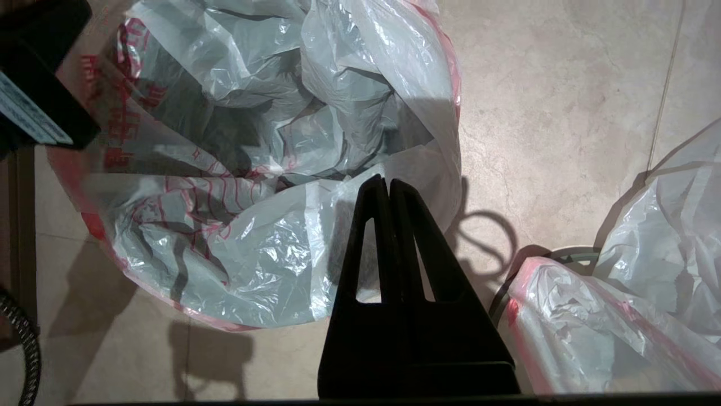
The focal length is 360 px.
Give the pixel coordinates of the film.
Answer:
(225, 129)

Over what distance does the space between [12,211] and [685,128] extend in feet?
3.212

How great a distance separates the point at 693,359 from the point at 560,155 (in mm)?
267

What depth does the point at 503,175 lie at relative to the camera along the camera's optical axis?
472 mm

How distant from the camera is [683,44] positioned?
1.358 ft

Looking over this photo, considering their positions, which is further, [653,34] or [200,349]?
[200,349]

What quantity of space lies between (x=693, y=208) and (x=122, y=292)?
798 millimetres

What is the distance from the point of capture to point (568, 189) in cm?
45.9

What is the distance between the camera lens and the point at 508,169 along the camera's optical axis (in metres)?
0.470

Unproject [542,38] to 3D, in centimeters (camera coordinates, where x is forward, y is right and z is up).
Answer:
(44.0, 22.0, 20.4)

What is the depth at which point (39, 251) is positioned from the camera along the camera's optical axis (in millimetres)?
630

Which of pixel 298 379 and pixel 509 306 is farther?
pixel 298 379

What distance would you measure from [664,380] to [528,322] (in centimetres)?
14.2

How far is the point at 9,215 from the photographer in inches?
23.01

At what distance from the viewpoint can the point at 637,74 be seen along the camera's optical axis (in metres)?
0.426

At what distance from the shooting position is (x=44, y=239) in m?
0.625

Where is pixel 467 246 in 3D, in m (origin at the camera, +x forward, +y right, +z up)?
(0.493, 0.142, -0.057)

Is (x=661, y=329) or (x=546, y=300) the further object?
(x=546, y=300)
